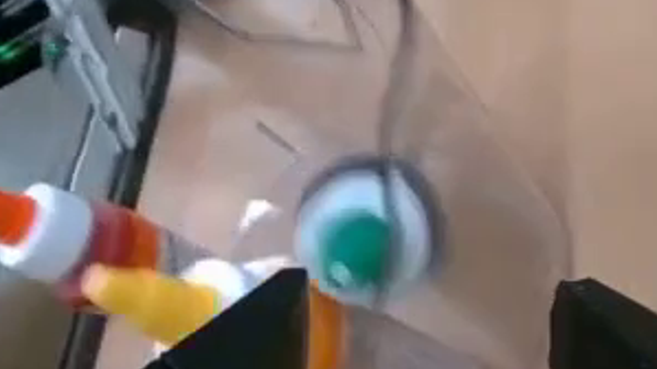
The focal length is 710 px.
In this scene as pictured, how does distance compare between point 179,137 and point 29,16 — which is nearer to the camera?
point 179,137

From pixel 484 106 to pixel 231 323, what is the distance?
0.190m

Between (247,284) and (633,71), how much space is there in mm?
146

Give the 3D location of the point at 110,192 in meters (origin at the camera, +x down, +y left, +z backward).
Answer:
(0.004, 0.118, -0.397)

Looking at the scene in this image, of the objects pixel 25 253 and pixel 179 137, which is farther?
pixel 179 137

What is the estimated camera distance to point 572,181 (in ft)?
0.723

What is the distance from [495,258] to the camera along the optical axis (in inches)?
8.97

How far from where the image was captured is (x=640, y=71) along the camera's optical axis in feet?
0.724

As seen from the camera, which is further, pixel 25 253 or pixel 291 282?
pixel 25 253

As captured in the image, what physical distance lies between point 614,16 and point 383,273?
145mm

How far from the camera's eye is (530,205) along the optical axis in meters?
0.227

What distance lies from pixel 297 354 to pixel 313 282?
60 millimetres

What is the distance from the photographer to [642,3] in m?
0.231

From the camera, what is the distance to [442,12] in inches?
11.49

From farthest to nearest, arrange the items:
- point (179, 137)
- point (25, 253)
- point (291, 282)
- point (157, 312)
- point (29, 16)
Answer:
point (29, 16) → point (179, 137) → point (25, 253) → point (157, 312) → point (291, 282)

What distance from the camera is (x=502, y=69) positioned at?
0.847 feet

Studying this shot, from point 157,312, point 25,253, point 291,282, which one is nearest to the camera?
point 291,282

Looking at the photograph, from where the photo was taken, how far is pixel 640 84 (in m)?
0.219

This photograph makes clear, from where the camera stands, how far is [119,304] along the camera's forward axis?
13.6 cm

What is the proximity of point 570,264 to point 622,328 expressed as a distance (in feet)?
0.439

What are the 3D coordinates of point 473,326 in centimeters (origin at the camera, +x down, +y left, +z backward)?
(4.5, -4.6, -22.3)

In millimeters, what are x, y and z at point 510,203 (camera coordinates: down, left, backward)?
(6, -60, -232)
